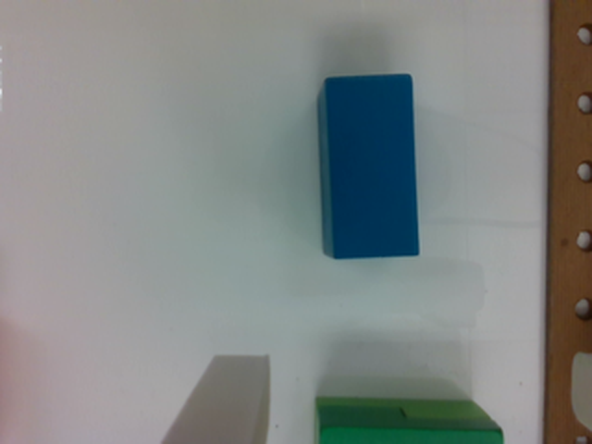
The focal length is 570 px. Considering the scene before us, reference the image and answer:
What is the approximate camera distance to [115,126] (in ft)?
0.695

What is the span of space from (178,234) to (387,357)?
0.298 feet

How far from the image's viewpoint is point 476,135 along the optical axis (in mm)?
213

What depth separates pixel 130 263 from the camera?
0.212 metres

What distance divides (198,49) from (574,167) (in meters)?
0.146

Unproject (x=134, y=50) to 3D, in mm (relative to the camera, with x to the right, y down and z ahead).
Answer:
(-60, -63, 212)

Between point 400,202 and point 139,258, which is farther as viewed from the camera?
point 139,258

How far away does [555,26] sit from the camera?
21.1 centimetres

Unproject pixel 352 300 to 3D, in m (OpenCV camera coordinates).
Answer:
(0.021, 0.030, 0.213)

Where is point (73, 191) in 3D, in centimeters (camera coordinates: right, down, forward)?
(-8.3, -1.1, 21.2)

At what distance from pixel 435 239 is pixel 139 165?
11.4 centimetres

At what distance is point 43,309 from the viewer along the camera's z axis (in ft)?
0.694

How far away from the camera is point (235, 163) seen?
0.696ft

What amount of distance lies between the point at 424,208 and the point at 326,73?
0.205ft

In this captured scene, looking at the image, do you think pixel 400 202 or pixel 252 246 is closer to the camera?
pixel 400 202

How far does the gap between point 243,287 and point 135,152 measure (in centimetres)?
6.4

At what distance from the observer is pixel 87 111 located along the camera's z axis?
212 mm

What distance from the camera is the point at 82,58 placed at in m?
0.212

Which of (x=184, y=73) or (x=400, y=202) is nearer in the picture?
(x=400, y=202)

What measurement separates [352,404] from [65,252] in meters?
0.119

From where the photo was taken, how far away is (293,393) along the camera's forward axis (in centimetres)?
21.2
